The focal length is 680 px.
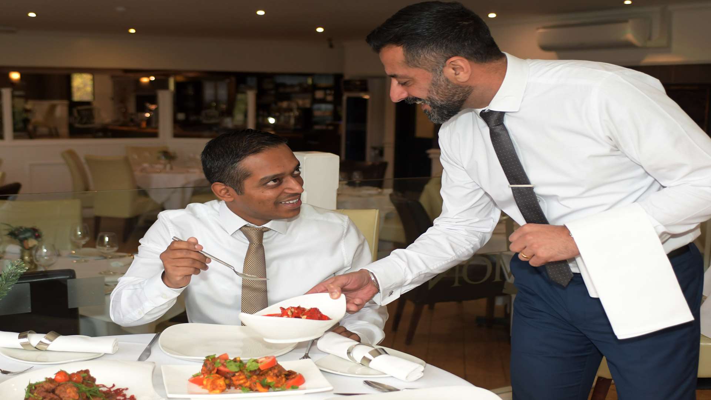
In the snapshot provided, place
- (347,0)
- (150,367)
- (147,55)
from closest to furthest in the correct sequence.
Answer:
(150,367)
(347,0)
(147,55)

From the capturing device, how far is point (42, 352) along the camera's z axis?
140cm

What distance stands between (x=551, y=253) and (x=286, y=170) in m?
0.81

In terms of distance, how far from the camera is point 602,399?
2.52 meters

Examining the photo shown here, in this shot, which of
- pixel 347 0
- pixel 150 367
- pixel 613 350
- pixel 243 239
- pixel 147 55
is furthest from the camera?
pixel 147 55

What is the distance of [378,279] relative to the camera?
5.35 ft

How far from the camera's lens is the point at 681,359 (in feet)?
4.90

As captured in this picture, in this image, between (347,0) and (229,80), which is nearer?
(347,0)

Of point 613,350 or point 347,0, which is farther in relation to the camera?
point 347,0

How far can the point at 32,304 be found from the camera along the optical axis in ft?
7.71

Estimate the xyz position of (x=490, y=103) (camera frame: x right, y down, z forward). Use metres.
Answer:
(0.30, -0.22, 1.54)

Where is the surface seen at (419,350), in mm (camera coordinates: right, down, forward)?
(347, 814, 3689)

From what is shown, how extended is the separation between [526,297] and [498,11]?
658 cm

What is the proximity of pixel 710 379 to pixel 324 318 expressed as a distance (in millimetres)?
1754

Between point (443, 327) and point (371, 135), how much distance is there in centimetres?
814

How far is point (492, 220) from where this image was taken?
184cm

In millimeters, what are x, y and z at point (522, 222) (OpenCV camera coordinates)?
(403, 54, 1646)

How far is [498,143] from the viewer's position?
5.06 ft

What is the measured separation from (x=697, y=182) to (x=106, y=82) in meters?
11.2

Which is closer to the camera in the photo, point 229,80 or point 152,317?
point 152,317

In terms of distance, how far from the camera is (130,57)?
34.9ft

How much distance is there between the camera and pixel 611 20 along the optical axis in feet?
24.6

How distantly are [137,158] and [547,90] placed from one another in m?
7.69
